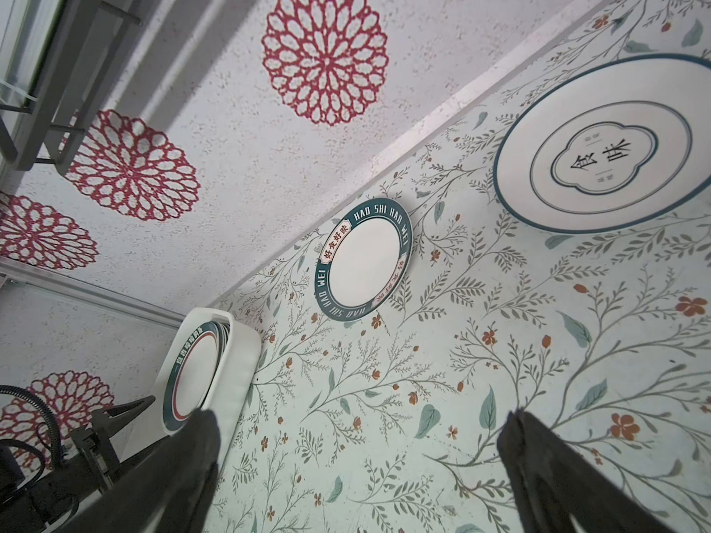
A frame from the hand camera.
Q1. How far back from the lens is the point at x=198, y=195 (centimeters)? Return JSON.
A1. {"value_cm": 55.7}

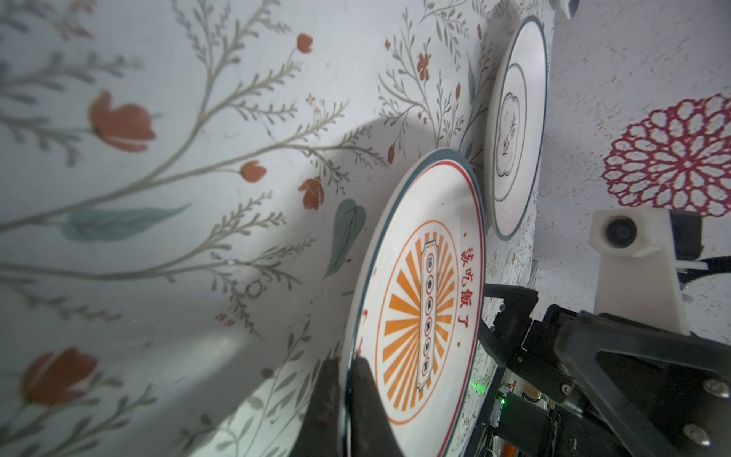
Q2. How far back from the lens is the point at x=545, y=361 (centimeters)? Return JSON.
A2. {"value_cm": 20.1}

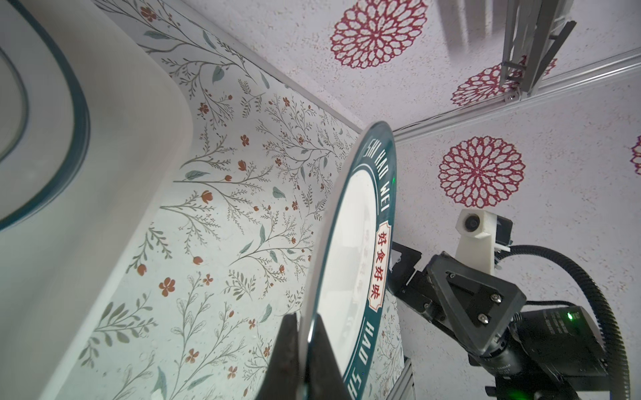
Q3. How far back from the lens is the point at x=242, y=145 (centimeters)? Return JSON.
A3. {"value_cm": 34.1}

